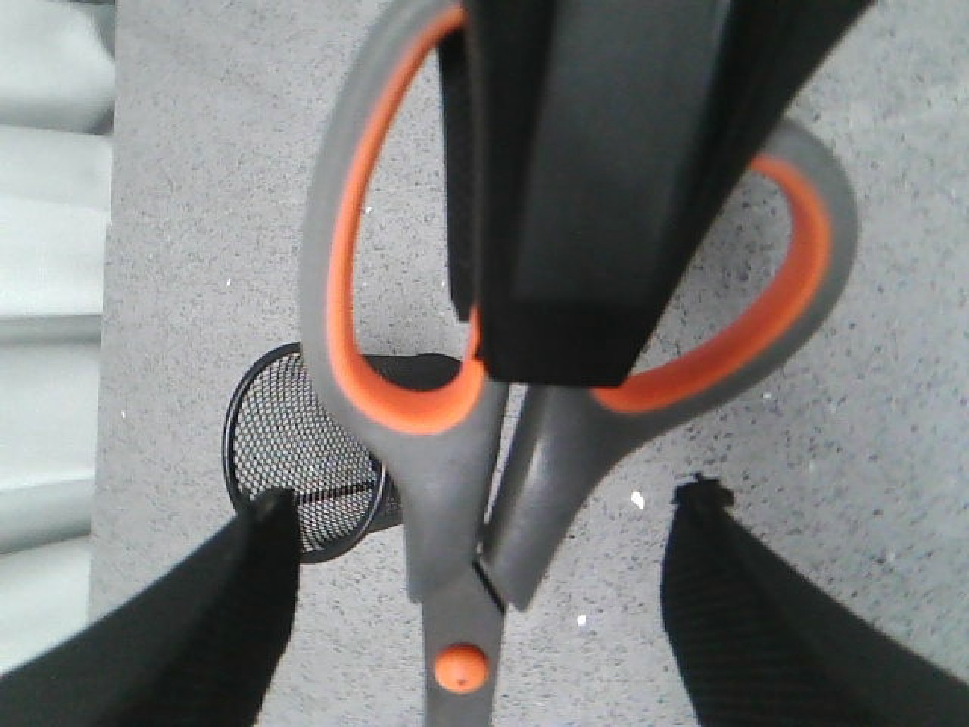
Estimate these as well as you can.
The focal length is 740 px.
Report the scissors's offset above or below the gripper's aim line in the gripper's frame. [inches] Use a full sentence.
Relative to where the jaws point in the wrist view, the scissors are 0.4 inches down.
